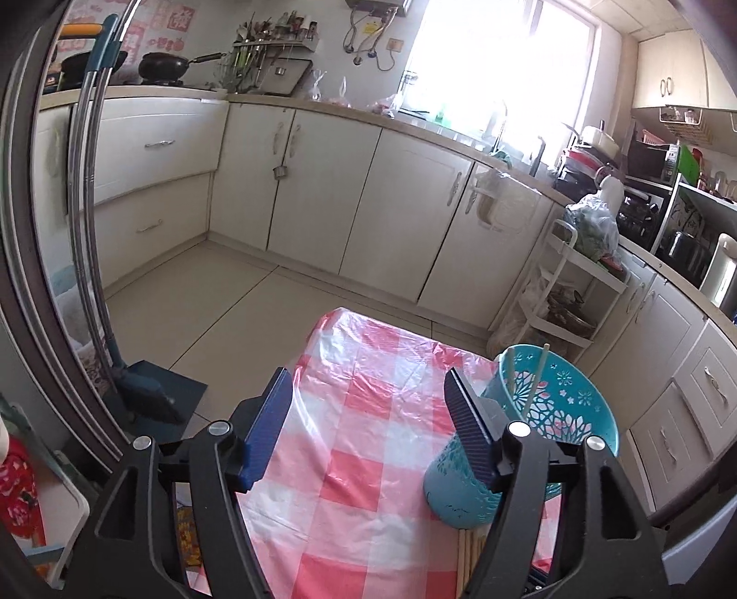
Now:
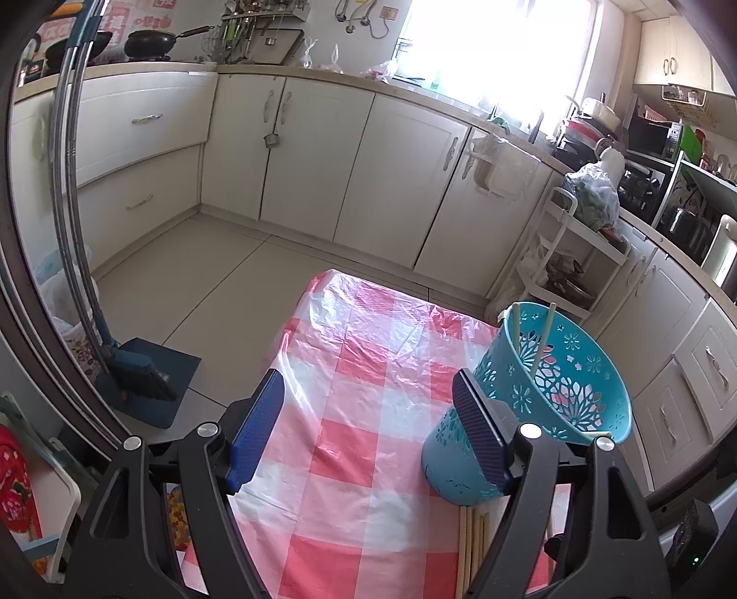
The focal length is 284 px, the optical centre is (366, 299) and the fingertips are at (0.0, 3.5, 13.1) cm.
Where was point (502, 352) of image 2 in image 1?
[497, 393]
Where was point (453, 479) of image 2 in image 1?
[452, 505]
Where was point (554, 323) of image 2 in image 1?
[547, 362]
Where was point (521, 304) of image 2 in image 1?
[515, 347]
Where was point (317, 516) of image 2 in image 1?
[326, 536]
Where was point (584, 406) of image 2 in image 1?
[576, 436]
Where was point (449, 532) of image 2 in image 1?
[448, 553]
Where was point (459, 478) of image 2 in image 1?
[458, 503]
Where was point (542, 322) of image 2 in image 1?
[536, 362]
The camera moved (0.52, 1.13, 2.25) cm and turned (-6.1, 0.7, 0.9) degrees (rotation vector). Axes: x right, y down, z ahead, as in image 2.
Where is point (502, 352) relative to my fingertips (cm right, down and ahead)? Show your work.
In image 1: (497, 393)
Lens distortion: too large to triangulate
Depth by eye ≈ 15.2 cm
Right of the camera ≈ 8.0 cm
Down from the camera ≈ 3.1 cm
From the fingertips = (right, down, depth) - fingertips = (8.0, 3.1, 15.2) - (0.0, 3.5, 13.1) = (8.0, -0.4, 2.1) cm
Is that point where the fingertips would close? no
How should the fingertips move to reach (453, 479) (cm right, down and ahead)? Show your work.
In image 1: (452, 505)
Lens distortion: too large to triangulate
Depth by eye ≈ 18.8 cm
Right of the camera ≈ 7.0 cm
Down from the camera ≈ 14.6 cm
From the fingertips = (right, down, depth) - fingertips = (7.0, 14.6, 18.8) - (0.0, 3.5, 13.1) = (7.0, 11.1, 5.7) cm
Is that point where the fingertips would close? no
